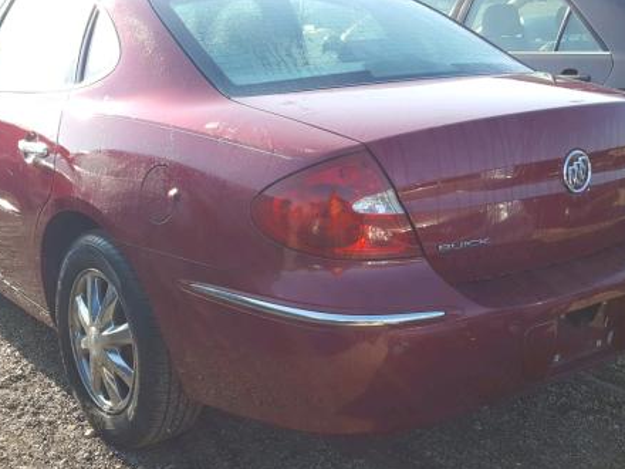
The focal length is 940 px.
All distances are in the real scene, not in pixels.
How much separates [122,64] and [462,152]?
1184 mm

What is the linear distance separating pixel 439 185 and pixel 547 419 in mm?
1240

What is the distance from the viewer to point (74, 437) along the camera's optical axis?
3.10 meters

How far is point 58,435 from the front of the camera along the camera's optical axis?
311 cm

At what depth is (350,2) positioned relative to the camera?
3.45m

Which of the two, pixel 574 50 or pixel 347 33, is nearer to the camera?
pixel 347 33

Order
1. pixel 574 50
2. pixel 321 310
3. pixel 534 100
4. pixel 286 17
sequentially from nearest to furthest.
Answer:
pixel 321 310 < pixel 534 100 < pixel 286 17 < pixel 574 50

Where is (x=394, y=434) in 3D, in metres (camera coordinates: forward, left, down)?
(2.42, -0.21, 0.51)

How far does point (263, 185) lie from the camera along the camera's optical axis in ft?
7.57

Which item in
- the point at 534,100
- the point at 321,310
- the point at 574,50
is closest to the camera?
the point at 321,310

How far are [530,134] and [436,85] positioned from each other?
1.46 ft

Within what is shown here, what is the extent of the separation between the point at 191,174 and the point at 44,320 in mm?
1184

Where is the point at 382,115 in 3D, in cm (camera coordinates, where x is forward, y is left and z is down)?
(245, -18, -31)

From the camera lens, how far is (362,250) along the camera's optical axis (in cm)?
227

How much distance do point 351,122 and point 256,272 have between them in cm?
45

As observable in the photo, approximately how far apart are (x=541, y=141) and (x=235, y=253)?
0.85 metres

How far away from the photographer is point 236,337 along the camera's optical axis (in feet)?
7.90

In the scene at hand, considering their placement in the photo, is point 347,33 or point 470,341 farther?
point 347,33

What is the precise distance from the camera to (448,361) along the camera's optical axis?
2310 mm

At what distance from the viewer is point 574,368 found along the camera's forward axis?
259 cm

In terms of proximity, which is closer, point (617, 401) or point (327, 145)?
point (327, 145)

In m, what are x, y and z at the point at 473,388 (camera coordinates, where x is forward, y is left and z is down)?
(2.39, -0.40, 0.38)

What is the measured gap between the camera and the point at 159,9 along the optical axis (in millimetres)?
3008
